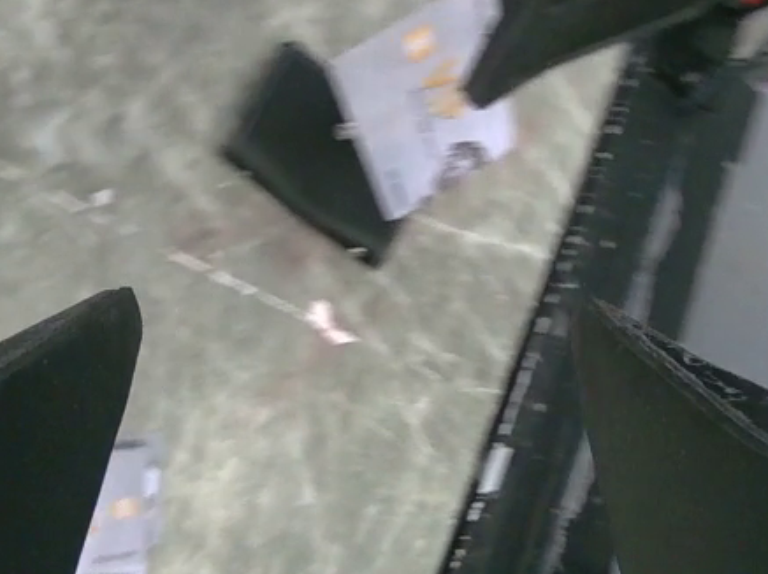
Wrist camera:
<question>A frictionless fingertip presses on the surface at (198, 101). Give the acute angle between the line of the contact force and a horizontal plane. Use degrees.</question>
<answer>90</answer>
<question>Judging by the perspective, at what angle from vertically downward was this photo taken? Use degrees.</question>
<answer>28</answer>
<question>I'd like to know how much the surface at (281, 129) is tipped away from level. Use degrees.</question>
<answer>1</answer>
